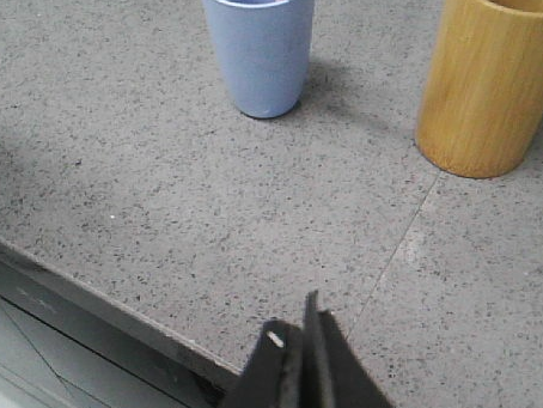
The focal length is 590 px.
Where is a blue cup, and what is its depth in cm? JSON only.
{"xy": [260, 35], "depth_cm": 38.2}
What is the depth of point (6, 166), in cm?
42.9
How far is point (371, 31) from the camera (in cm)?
52.8
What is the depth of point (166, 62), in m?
0.504
